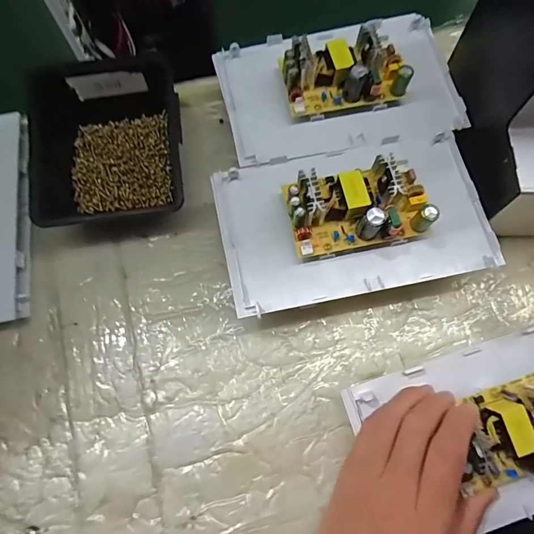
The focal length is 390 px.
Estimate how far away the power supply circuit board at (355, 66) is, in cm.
32.0
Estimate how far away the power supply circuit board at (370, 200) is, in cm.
28.1
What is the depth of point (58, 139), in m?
0.304
